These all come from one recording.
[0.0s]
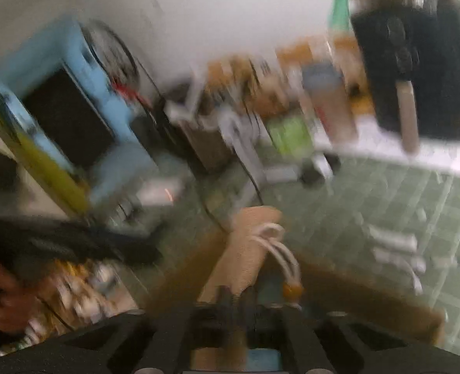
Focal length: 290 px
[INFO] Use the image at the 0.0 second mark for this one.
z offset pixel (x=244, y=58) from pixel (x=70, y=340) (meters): 1.26
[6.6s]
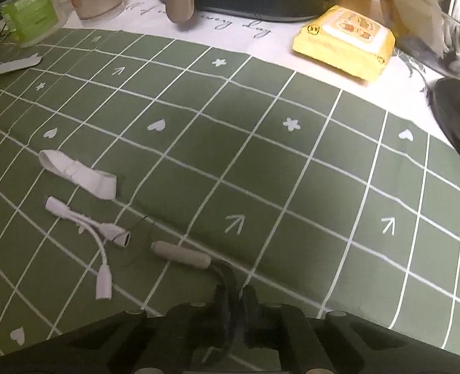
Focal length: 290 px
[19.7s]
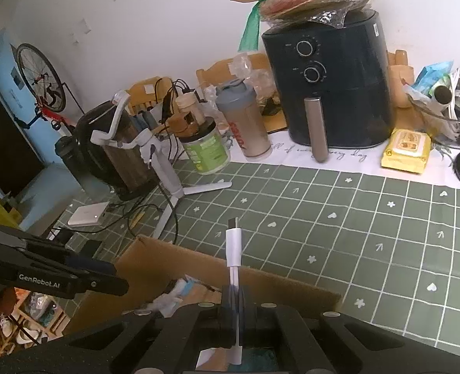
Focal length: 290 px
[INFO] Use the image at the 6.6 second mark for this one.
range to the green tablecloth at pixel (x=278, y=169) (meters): 0.21
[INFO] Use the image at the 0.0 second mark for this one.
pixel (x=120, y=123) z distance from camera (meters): 4.13
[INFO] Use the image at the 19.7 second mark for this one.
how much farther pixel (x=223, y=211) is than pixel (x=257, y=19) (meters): 0.13
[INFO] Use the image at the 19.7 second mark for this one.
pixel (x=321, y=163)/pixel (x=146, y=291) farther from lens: pixel (x=321, y=163)
